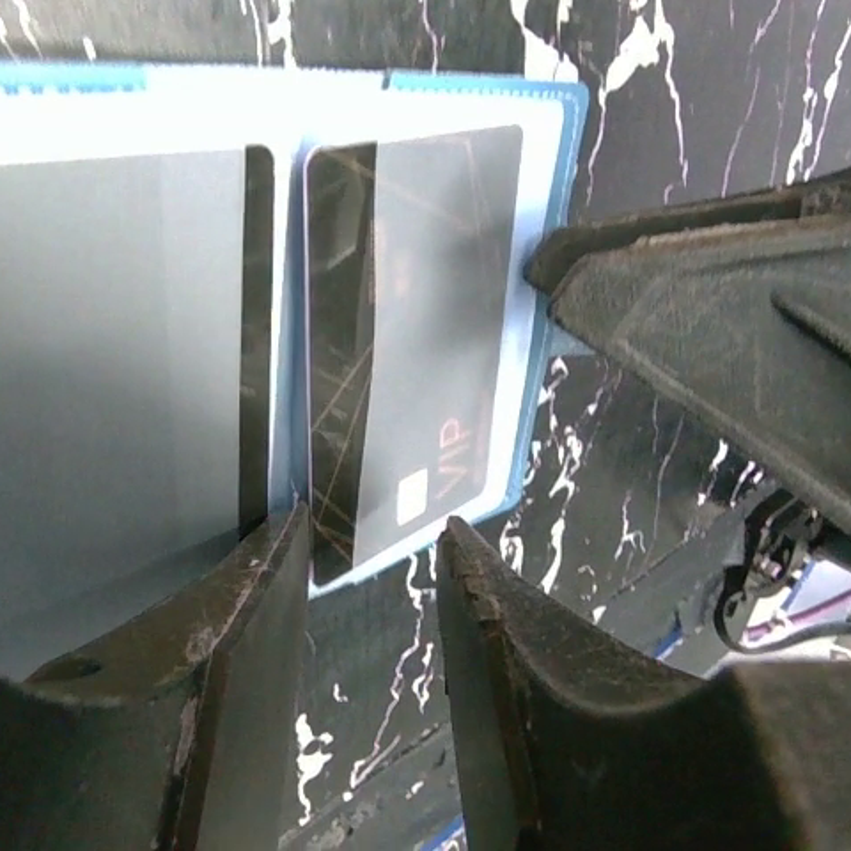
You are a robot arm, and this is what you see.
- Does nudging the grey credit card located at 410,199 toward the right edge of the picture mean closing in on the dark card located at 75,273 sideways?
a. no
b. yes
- a. no
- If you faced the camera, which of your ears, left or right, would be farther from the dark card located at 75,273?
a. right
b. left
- b. left
